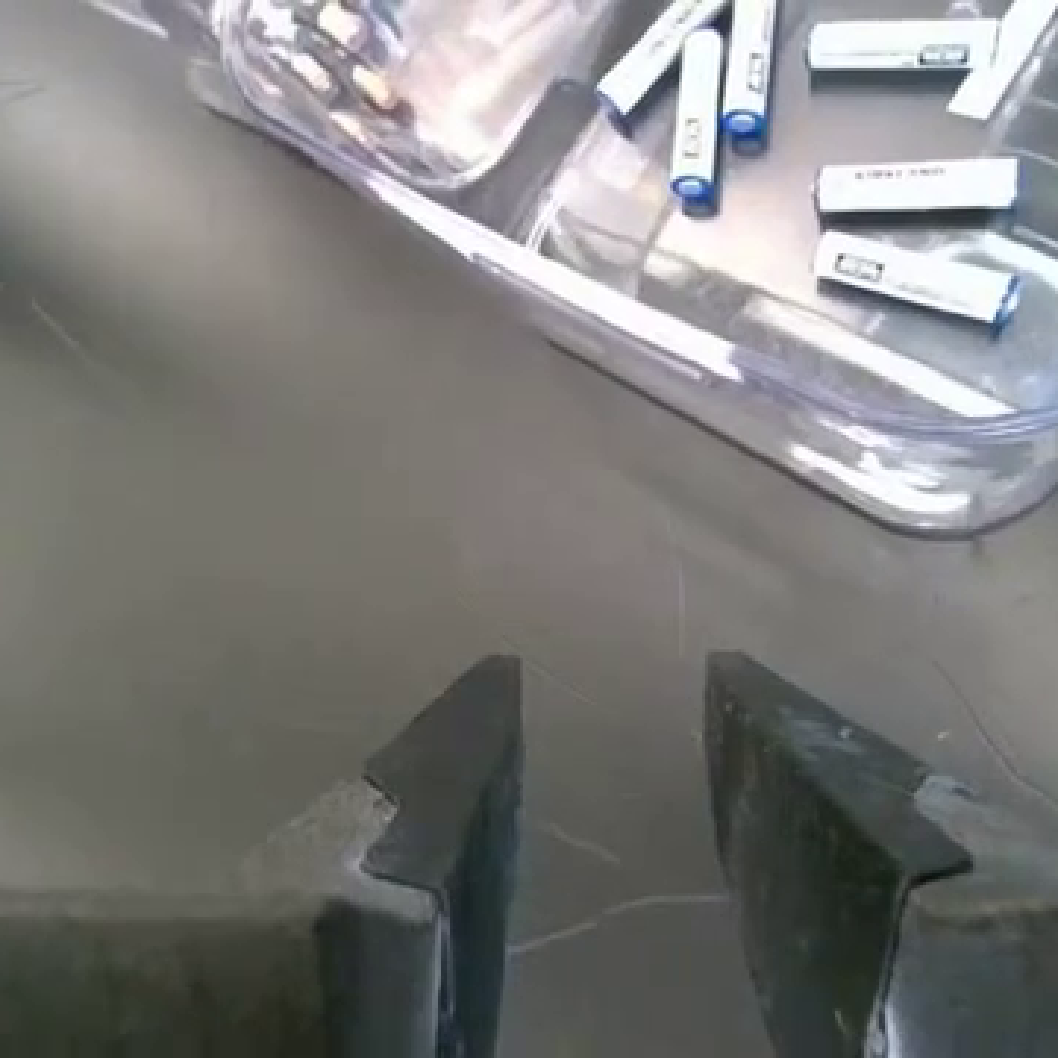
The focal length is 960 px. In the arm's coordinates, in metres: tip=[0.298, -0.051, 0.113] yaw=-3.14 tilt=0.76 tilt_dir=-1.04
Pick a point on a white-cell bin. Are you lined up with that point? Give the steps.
White-cell bin: pixel (930, 412)
Spot straight below the gripper: (792, 753)
Offset right in the picture: about 0.036 m
Offset up in the picture: about 0.073 m
Picture right, in the arm's axes = (cos(yaw), sin(yaw)) = (cos(-3.14), sin(-3.14)) = (-1.000, -0.002)
Picture up, in the arm's axes = (-sin(yaw), cos(yaw)) = (0.002, -1.000)
Move = offset right * picture right + offset up * picture up = 0.036 * (-1.000, -0.002) + 0.073 * (0.002, -1.000) = (-0.036, -0.073) m
New position = tip + move = (0.298, -0.051) + (-0.036, -0.073) = (0.262, -0.124) m
Distance to move = sqrt((-0.036)^2 + (-0.073)^2) = 0.081 m
Lined up (within 0.02 m)? 0.081 >= 0.02, so no
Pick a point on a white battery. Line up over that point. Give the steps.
White battery: pixel (871, 265)
Spot straight below the gripper: (792, 753)
Offset right in the picture: about 0.028 m
Offset up in the picture: about 0.107 m
Picture right, in the arm's axes = (cos(yaw), sin(yaw)) = (cos(-3.14), sin(-3.14)) = (-1.000, -0.002)
Picture up, in the arm's axes = (-sin(yaw), cos(yaw)) = (0.002, -1.000)
Move = offset right * picture right + offset up * picture up = 0.028 * (-1.000, -0.002) + 0.107 * (0.002, -1.000) = (-0.028, -0.107) m
New position = tip + move = (0.298, -0.051) + (-0.028, -0.107) = (0.270, -0.158) m
Distance to move = sqrt((-0.028)^2 + (-0.107)^2) = 0.111 m
Lined up already (within 0.02 m)? 0.111 >= 0.02, so no
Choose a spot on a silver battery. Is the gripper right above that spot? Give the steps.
Silver battery: pixel (700, 60)
Spot straight below the gripper: (792, 753)
Offset right in the picture: about -0.007 m
Offset up in the picture: about 0.172 m
Picture right, in the arm's axes = (cos(yaw), sin(yaw)) = (cos(-3.14), sin(-3.14)) = (-1.000, -0.002)
Picture up, in the arm's axes = (-sin(yaw), cos(yaw)) = (0.002, -1.000)
Move = offset right * picture right + offset up * picture up = -0.007 * (-1.000, -0.002) + 0.172 * (0.002, -1.000) = (0.007, -0.172) m
New position = tip + move = (0.298, -0.051) + (0.007, -0.172) = (0.305, -0.223) m
Distance to move = sqrt(0.007^2 + (-0.172)^2) = 0.172 m
Lined up (within 0.02 m)? 0.172 >= 0.02, so no
